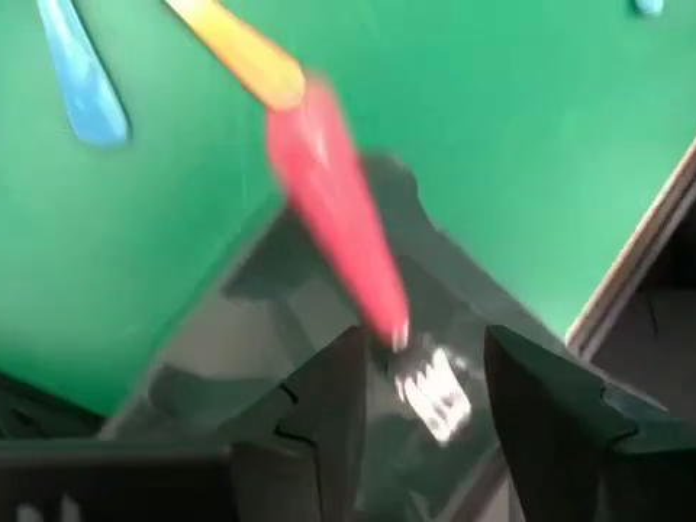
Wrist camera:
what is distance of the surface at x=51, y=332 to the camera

about 19.0 cm

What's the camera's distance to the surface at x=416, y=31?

about 21.0 cm

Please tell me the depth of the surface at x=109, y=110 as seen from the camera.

about 18.0 cm

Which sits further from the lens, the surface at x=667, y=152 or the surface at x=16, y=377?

the surface at x=667, y=152

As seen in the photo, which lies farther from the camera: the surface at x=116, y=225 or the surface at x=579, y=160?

the surface at x=579, y=160

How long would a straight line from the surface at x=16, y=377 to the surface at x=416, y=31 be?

about 21.8 cm

